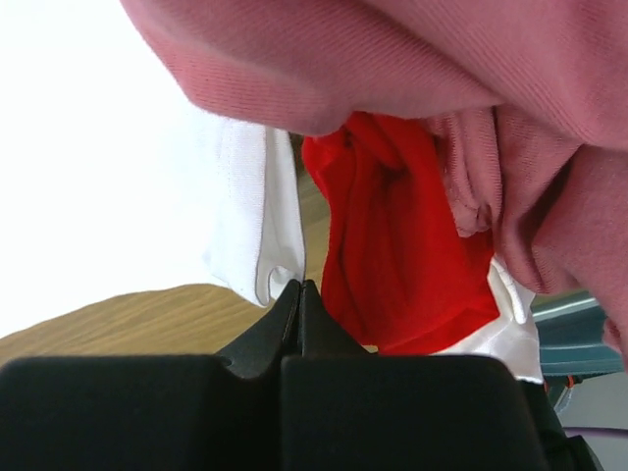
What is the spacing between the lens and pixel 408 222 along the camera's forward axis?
0.373 feet

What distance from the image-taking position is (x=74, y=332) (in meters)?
0.30

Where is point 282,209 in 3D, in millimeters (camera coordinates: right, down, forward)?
(-15, -12, 170)

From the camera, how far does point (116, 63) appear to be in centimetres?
17.3

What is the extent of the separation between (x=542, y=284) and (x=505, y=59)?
71 mm

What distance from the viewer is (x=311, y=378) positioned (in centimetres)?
3.3

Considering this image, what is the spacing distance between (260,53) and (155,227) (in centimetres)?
19.1

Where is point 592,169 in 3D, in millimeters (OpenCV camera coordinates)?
(62, -15, 85)

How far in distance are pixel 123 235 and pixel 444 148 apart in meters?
0.20

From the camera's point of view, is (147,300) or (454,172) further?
(147,300)

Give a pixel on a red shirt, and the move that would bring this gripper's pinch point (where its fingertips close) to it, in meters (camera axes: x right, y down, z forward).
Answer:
(392, 245), offset (0.030, -0.017, -0.029)

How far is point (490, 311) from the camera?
144 mm

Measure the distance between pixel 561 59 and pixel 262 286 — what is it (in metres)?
0.14

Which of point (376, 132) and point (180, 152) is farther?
point (180, 152)

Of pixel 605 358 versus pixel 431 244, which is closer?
pixel 431 244

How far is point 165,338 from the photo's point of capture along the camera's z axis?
0.30 meters

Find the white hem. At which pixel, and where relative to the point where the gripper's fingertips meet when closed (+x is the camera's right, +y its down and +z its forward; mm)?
(245, 226), offset (-26, -25, 27)

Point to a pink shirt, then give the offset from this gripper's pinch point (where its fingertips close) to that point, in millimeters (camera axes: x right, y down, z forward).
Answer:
(392,59), offset (18, -48, -89)

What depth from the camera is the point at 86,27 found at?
16.5 centimetres

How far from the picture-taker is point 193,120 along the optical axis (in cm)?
17.9
